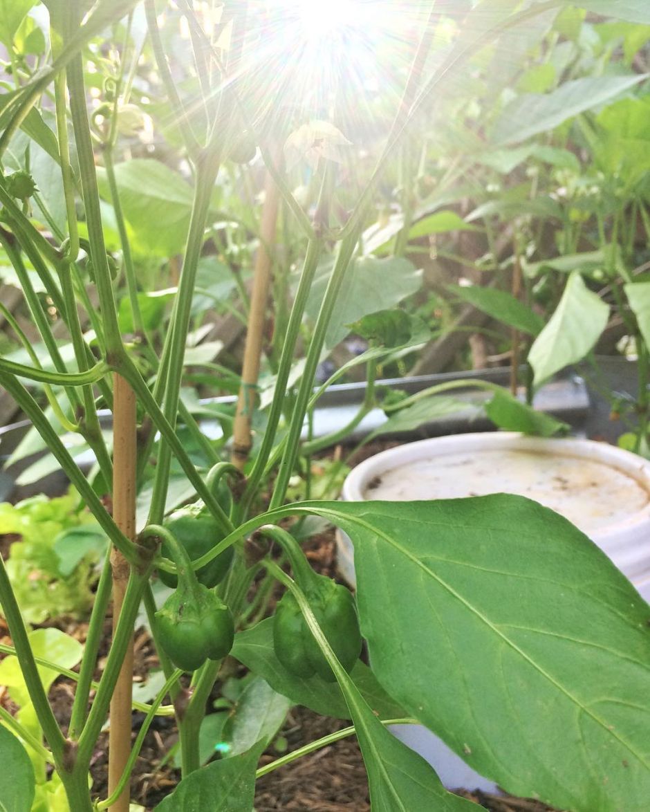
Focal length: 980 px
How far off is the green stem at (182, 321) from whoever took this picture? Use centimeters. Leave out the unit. 46.4
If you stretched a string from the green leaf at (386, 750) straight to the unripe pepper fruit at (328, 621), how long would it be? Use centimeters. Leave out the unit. 6.1
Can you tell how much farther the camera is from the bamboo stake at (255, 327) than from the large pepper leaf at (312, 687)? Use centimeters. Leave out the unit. 29.1
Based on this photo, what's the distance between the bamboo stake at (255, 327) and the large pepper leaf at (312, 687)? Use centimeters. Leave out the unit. 36.1
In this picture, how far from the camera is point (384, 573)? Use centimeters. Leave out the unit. 42.7
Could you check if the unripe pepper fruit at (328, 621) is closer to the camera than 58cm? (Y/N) Y
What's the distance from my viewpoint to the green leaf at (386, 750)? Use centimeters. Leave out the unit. 43.0
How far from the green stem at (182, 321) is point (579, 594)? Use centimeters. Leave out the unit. 21.8
